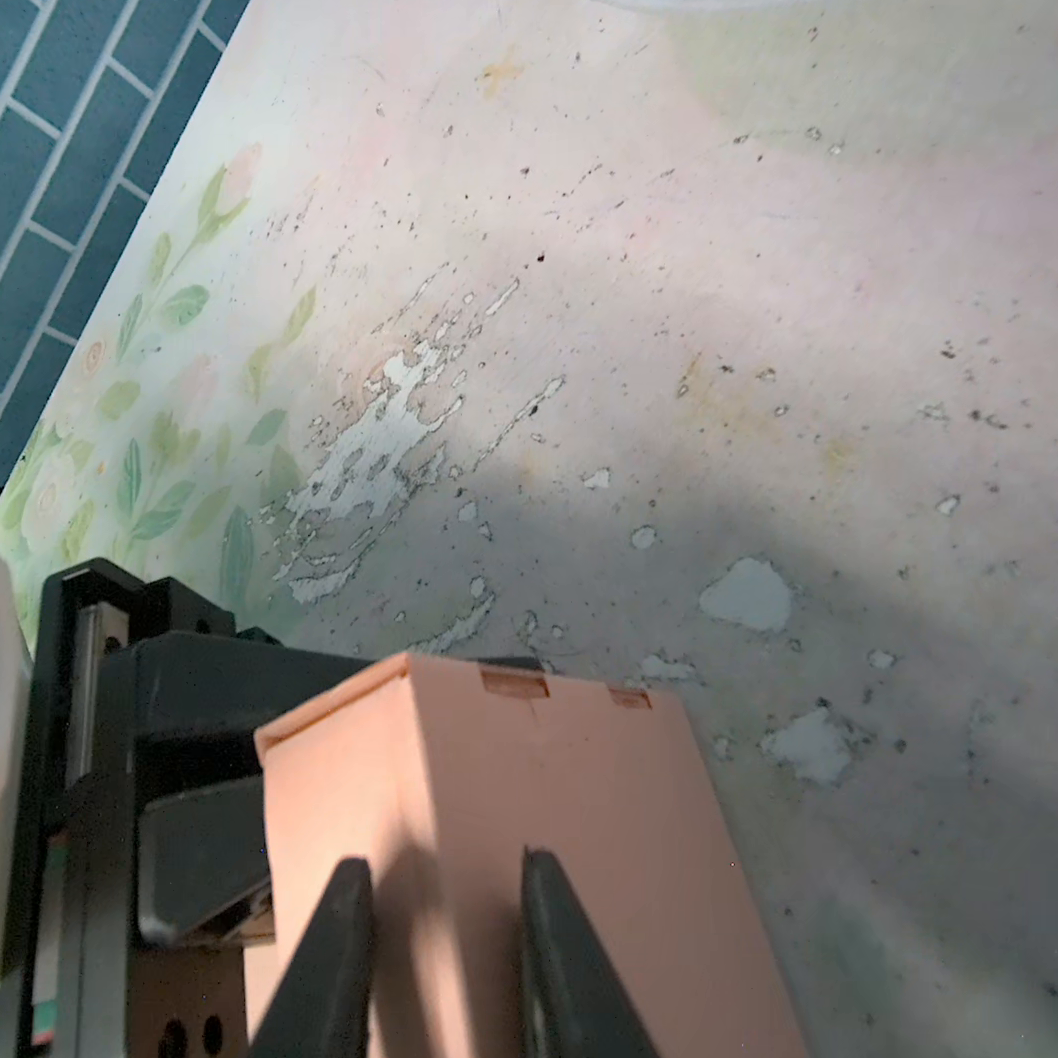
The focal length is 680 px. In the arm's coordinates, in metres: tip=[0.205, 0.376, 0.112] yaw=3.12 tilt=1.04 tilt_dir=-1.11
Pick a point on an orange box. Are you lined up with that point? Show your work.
Orange box: at (438, 766)
Where the gripper would land if it went straight down: (680, 855)
Offset right in the image ~ 0.003 m
Offset up in the image ~ 0.015 m
Image right, in the arm's axes = (cos(yaw), sin(yaw)) = (cos(3.12), sin(3.12)) = (-1.000, 0.022)
Image up, in the arm's axes = (-sin(yaw), cos(yaw)) = (-0.022, -1.000)
Move = offset right * image right + offset up * image up = 0.003 * (-1.000, 0.022) + 0.015 * (-0.022, -1.000) = (-0.003, -0.015) m
Target = tip + move = (0.205, 0.376) + (-0.003, -0.015) = (0.202, 0.361) m
Length of the move = sqrt((-0.003)**2 + (-0.015)**2) = 0.015 m
Lined up (within 0.02 m)? 0.015 < 0.02, so yes
